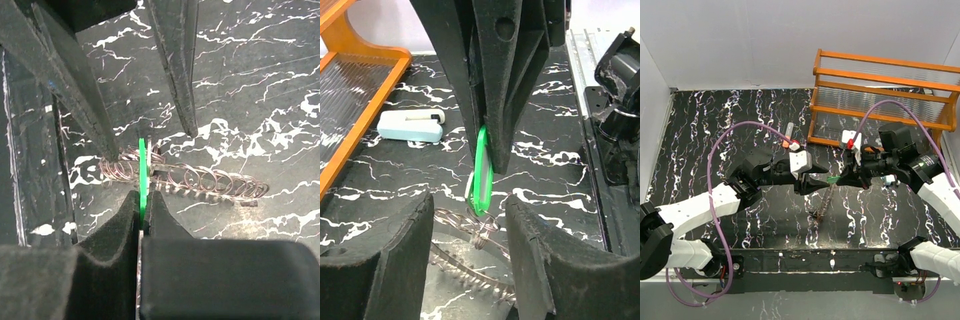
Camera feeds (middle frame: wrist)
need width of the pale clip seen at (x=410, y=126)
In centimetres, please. Approximately 5 centimetres.
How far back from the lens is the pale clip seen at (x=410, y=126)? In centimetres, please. Approximately 45 centimetres.
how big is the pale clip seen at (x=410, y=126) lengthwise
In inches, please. Estimated 4 inches.
